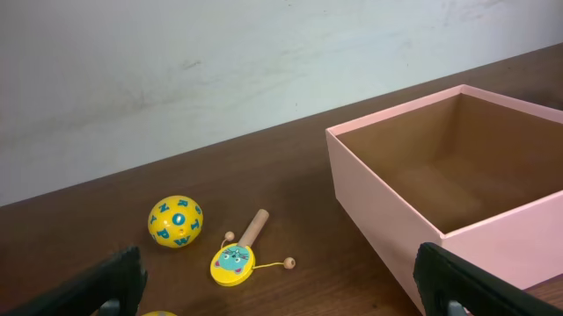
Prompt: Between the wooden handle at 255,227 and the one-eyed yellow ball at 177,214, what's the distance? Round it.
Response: 9 centimeters

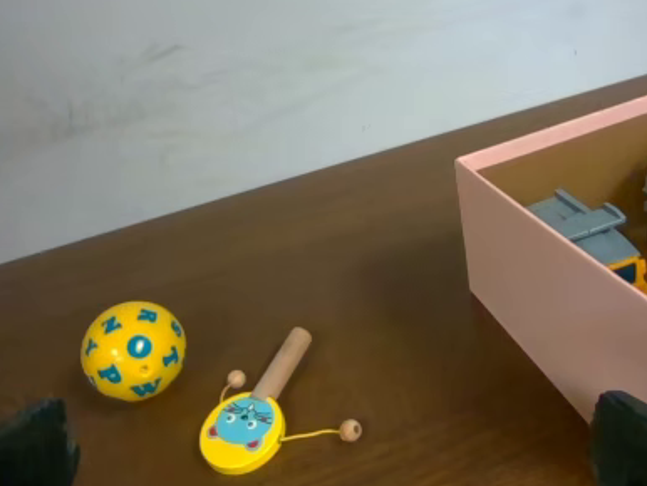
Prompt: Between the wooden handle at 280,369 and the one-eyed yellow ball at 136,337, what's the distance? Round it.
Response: 9 centimeters

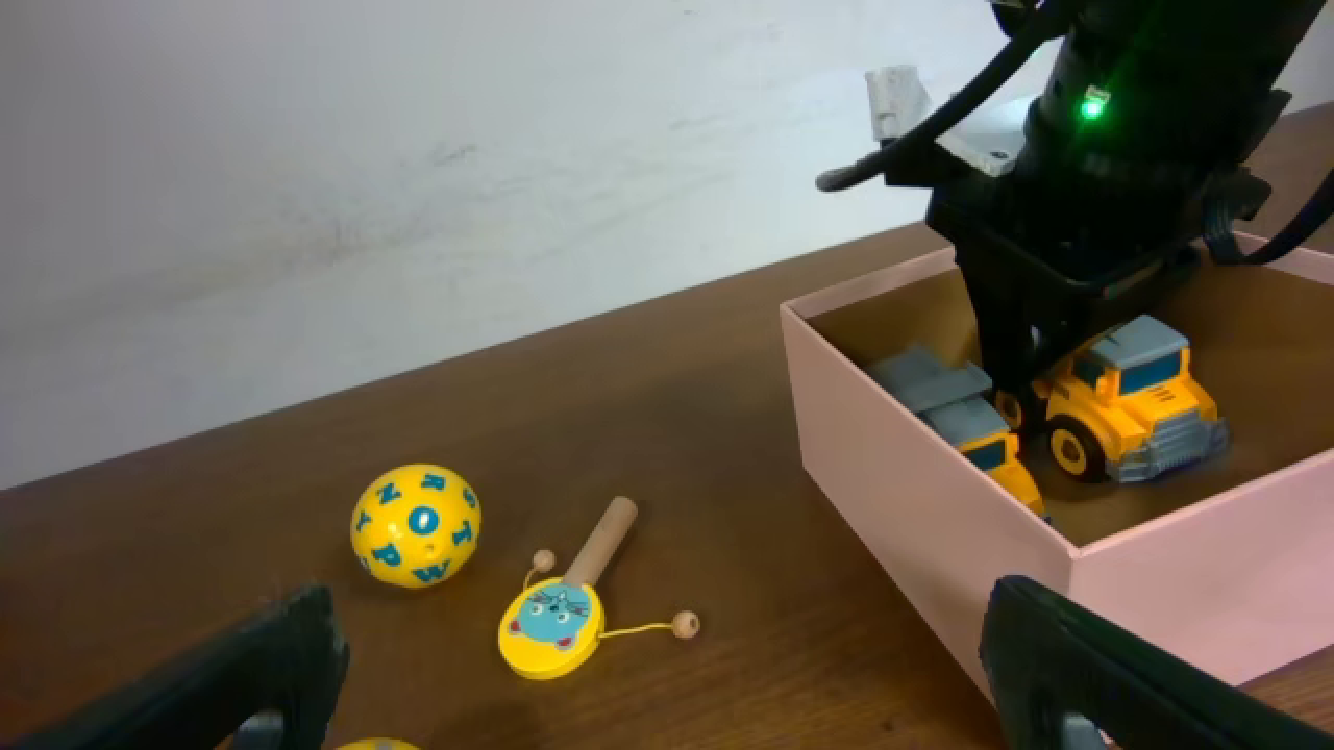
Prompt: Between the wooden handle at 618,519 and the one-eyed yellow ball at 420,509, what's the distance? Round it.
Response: 10 centimeters

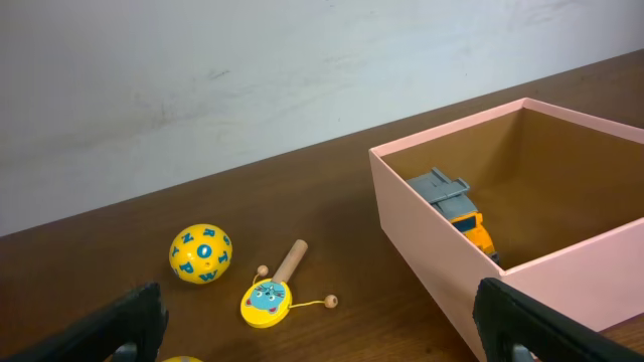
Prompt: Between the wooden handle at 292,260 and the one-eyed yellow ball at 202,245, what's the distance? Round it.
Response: 9 centimeters

